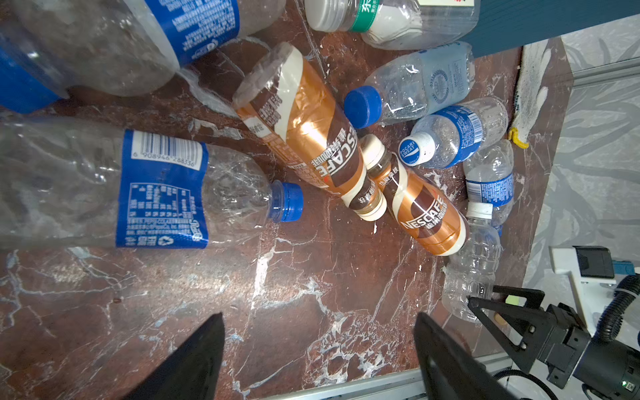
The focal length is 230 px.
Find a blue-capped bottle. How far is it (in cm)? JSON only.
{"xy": [98, 185], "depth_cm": 10.5}
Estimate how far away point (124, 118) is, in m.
0.141
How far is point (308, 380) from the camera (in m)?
0.243
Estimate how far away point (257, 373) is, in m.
0.211
